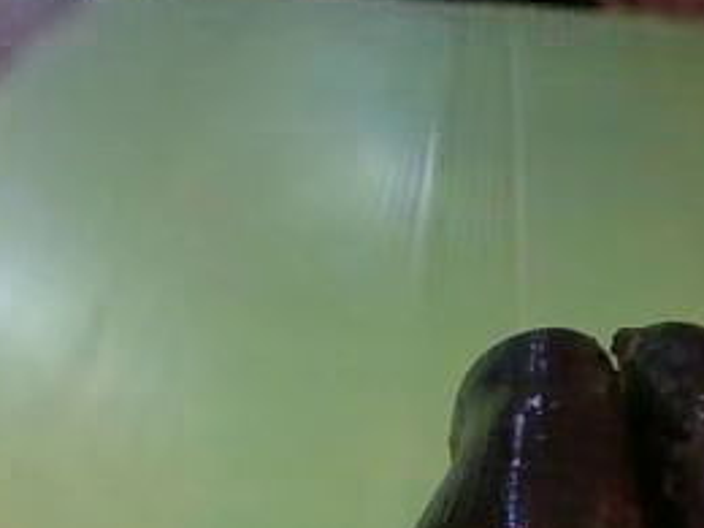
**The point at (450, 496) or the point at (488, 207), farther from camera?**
the point at (488, 207)

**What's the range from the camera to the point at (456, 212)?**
12.1 in

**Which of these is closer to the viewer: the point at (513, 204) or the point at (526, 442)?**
the point at (526, 442)

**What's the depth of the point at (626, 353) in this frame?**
3.5 in

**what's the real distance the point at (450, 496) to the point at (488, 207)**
9.6 in

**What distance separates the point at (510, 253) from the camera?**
11.3 in

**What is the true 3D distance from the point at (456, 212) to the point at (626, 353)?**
8.7 in

